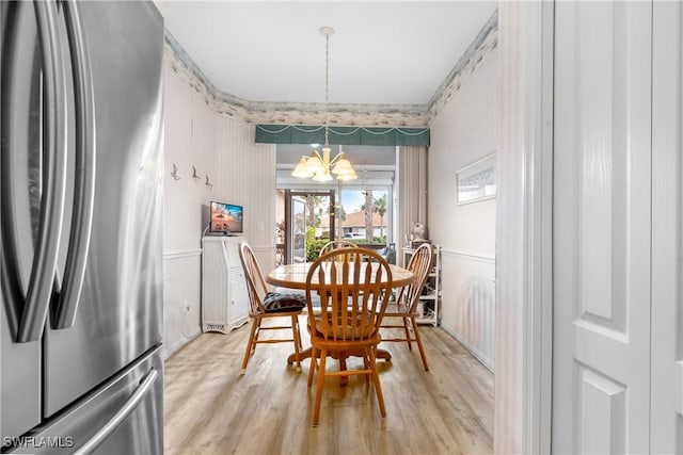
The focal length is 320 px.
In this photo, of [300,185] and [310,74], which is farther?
[300,185]

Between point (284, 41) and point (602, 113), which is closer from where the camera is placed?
point (602, 113)

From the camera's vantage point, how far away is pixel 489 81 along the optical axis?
2.70 m

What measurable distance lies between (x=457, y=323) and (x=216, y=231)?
276 centimetres

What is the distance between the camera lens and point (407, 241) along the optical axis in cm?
438

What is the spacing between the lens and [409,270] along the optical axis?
2977 mm

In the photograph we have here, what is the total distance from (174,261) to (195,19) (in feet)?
6.81

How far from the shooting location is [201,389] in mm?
2184

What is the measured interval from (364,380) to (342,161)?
69.7 inches

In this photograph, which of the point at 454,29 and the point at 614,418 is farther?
the point at 454,29

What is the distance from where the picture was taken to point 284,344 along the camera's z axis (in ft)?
10.1

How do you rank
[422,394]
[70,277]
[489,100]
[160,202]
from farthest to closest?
[489,100], [422,394], [160,202], [70,277]

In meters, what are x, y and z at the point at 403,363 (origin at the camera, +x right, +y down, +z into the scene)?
(0.50, 1.10, 2.61)

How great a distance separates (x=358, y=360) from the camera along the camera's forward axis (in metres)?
2.71

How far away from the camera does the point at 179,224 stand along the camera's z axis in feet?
10.2

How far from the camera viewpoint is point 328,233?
21.3 feet

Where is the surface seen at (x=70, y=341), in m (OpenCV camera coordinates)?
(-0.53, 0.22, 0.63)

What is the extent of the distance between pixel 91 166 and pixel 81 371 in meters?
0.41

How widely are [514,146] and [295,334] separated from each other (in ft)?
6.47

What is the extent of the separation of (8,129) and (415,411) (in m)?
2.10

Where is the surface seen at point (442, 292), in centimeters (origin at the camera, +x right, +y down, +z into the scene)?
(117, 75, 375)

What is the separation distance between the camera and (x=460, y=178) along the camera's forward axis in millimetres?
3309

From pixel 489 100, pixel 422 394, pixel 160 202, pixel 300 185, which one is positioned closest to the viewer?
pixel 160 202
